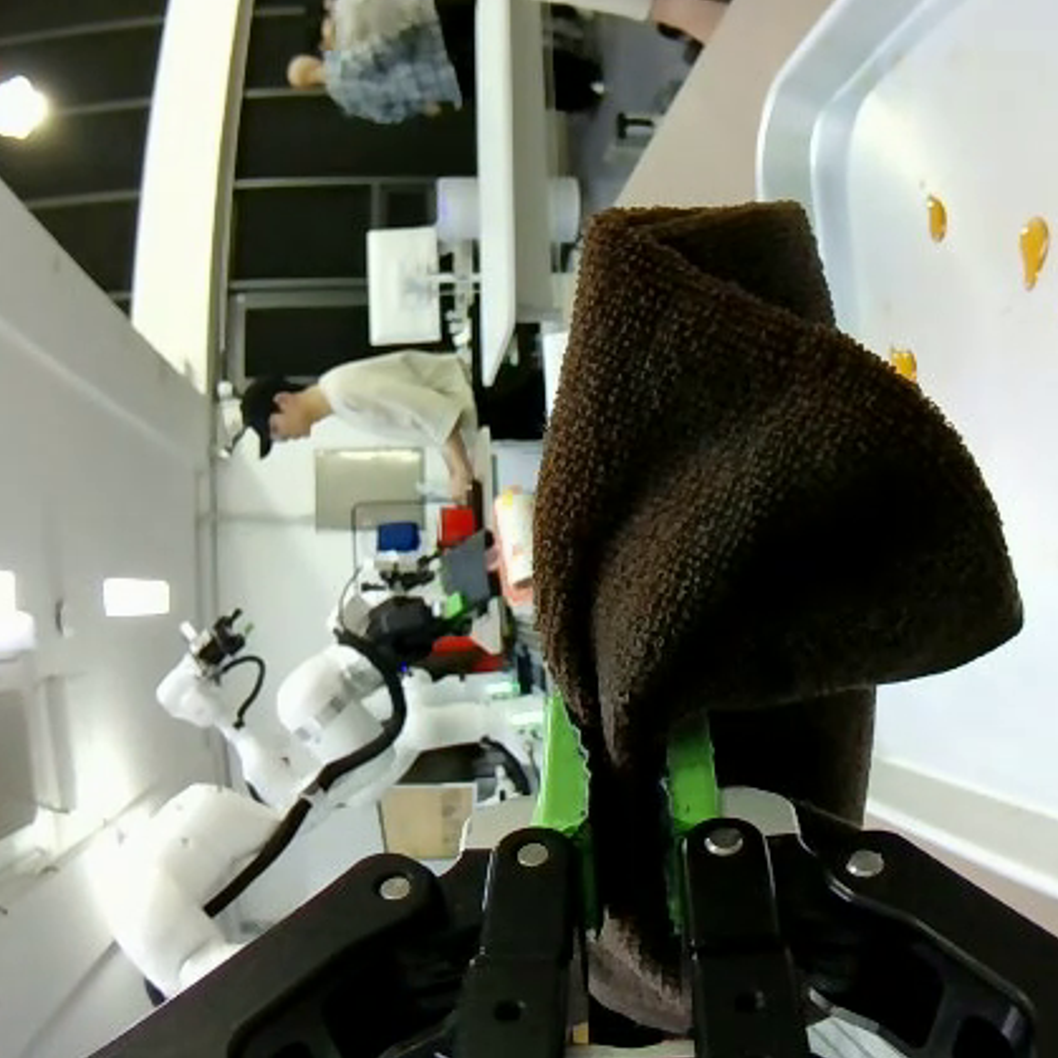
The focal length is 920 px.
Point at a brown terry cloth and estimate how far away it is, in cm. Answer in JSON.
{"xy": [771, 531], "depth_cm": 11.4}
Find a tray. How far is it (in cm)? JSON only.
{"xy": [1006, 69], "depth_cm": 29.7}
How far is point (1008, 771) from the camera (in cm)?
31.2
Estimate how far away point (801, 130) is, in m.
0.45
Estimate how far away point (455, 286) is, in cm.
544.8
